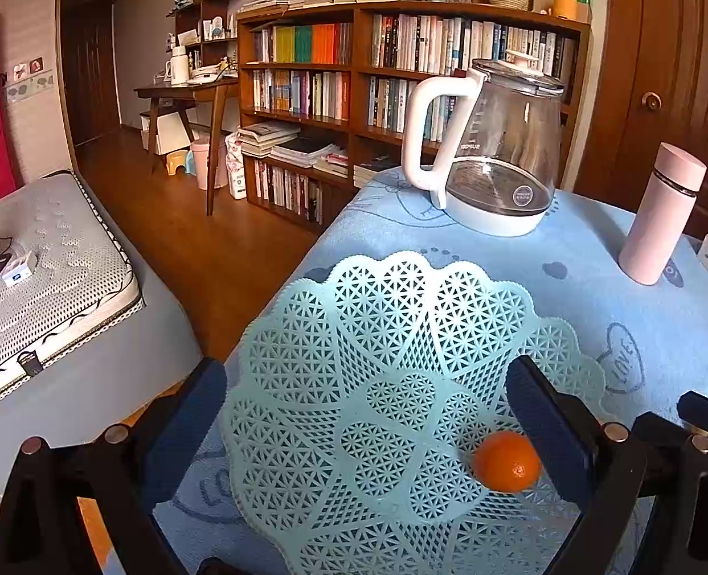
closer to viewer the pale green lattice basket at pixel (x=379, y=345) vs the surface at (x=243, y=130): pale green lattice basket at pixel (x=379, y=345)
closer to viewer the surface at (x=384, y=37) vs the surface at (x=635, y=455): surface at (x=635, y=455)
closer to viewer the surface at (x=348, y=105) vs the surface at (x=126, y=127): surface at (x=348, y=105)
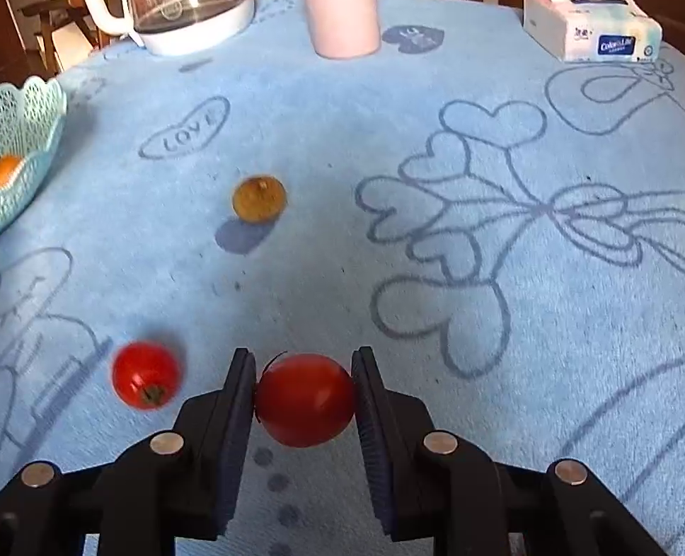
closer to viewer the red tomato at pixel (x=304, y=400) vs the small brown fruit at pixel (x=260, y=199): red tomato
closer to viewer the surface at (x=551, y=49) vs the surface at (x=308, y=424): surface at (x=308, y=424)
closer to viewer the surface at (x=557, y=26) vs the surface at (x=500, y=134): surface at (x=500, y=134)
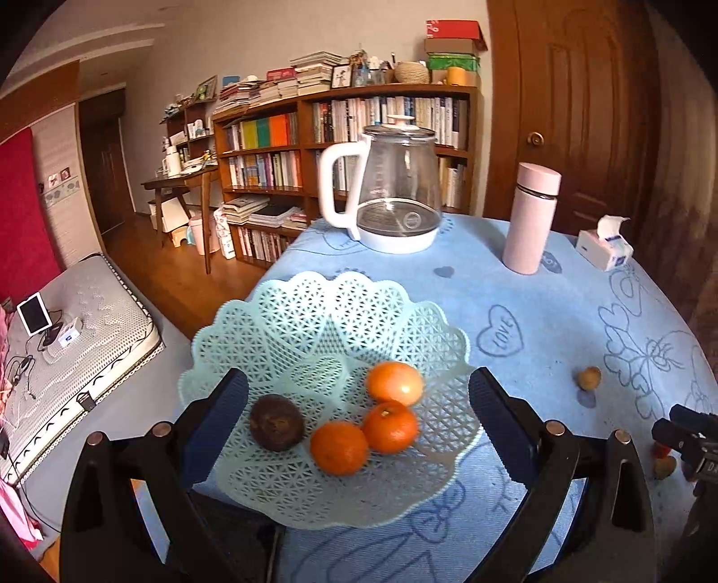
closer to viewer the dark fruit at pixel (x=276, y=422) vs the surface at (x=356, y=189): dark fruit at pixel (x=276, y=422)
closer to viewer the surface at (x=475, y=190) vs the surface at (x=556, y=324): surface at (x=556, y=324)
closer to viewer the surface at (x=412, y=316) vs the surface at (x=579, y=205): surface at (x=412, y=316)
